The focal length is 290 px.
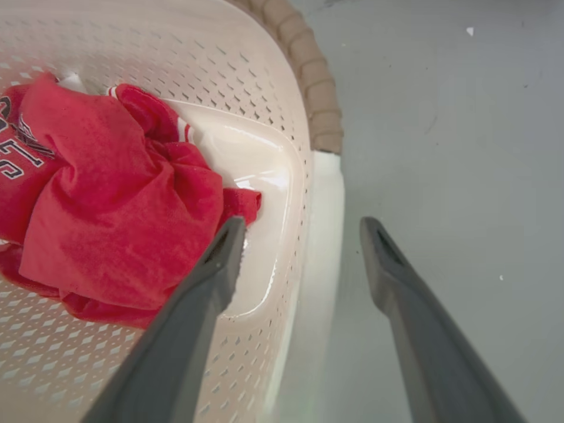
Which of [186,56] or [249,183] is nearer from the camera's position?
[186,56]

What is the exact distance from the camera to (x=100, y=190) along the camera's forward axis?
193 mm

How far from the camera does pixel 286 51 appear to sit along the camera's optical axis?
0.390 feet

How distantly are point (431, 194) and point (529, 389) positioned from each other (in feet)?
0.590

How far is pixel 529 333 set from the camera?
217mm

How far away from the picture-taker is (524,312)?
21.7 centimetres

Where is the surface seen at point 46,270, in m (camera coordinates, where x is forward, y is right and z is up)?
(0.194, -0.156, -0.039)

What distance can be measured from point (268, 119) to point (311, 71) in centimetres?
11.0

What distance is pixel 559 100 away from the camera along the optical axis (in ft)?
0.664

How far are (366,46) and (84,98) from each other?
0.689ft

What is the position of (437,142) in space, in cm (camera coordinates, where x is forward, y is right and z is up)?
(22.2, 12.3, 5.5)

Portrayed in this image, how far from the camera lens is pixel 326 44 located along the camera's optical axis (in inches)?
9.18

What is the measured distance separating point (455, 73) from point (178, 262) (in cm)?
25.6

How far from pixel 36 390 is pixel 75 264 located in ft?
0.270

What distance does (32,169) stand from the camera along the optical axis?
19.7 centimetres

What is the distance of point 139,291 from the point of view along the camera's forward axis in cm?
20.7

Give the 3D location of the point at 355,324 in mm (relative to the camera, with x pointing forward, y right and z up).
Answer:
(239, 61, -94)

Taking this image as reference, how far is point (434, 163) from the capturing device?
22.3 centimetres
